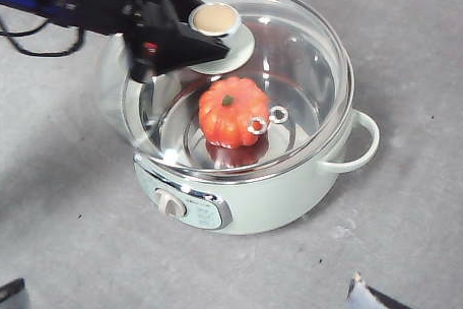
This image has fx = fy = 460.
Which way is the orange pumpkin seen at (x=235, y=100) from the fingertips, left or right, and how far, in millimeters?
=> 48 right
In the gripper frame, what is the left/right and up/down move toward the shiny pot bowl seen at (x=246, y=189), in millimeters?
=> 53 right; 69 down
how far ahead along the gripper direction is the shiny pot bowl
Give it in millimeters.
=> 282
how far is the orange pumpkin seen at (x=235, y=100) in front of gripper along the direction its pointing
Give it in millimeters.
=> 369
